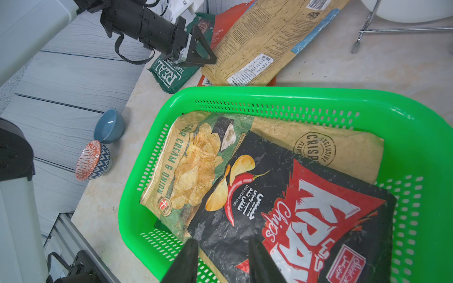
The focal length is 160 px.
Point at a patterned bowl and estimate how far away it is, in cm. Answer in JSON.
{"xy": [92, 152], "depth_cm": 49.5}
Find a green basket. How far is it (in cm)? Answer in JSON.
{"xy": [379, 118], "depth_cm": 15.8}
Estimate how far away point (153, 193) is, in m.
0.268
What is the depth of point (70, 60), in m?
0.485
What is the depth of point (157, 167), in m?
0.277
